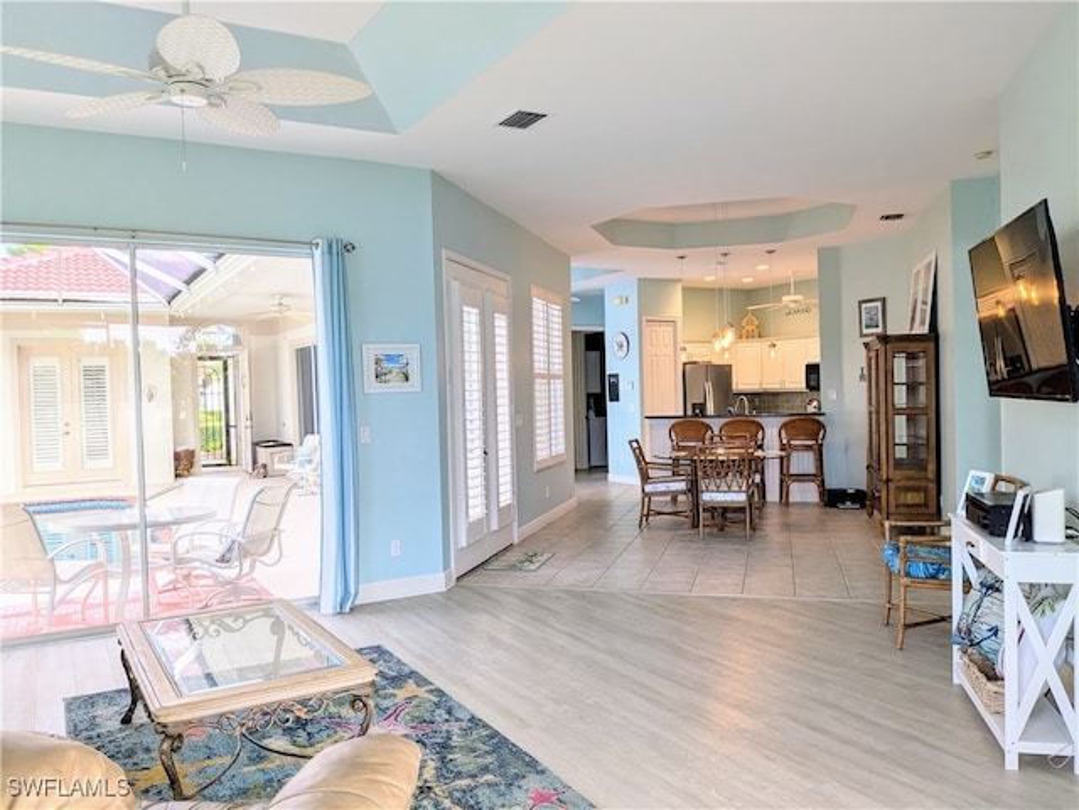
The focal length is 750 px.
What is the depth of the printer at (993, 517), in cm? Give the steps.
Edges: (964, 509), (1013, 509)
Physical size ≈ 19.0 cm
Size in the image = 1013 - 964 = 49 px
Depth = focal length × physical size / size in the image = 750 × 19.0 / 49 = 290.8 cm
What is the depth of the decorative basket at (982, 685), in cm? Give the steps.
Edges: (961, 650), (1003, 711)
Physical size ≈ 29.8 cm
Size in the image = √((1003 - 961)² + (711 - 650)²) = 74 px
Depth = focal length × physical size / size in the image = 750 × 29.8 / 74 = 302.0 cm
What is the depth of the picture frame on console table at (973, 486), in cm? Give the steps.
Edges: (978, 469), (963, 515)
Physical size ≈ 23.3 cm
Size in the image = √((978 - 963)² + (515 - 469)²) = 48 px
Depth = focal length × physical size / size in the image = 750 × 23.3 / 48 = 364.1 cm
